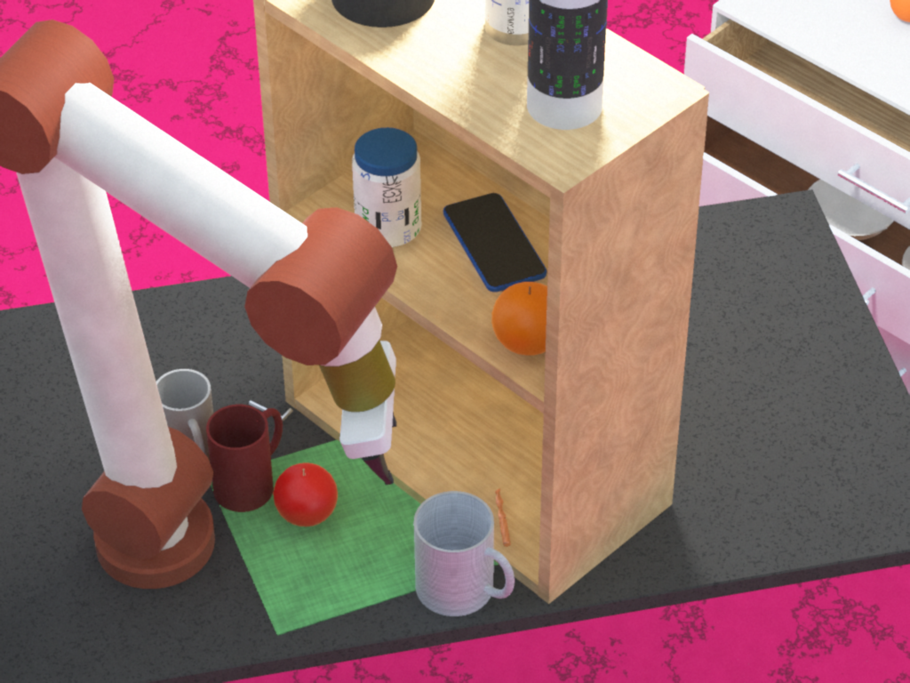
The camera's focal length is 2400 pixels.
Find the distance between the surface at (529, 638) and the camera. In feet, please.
Estimated at 12.1 feet.
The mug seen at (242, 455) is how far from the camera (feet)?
I'd say 9.2 feet.
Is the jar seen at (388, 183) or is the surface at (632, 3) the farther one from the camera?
the surface at (632, 3)
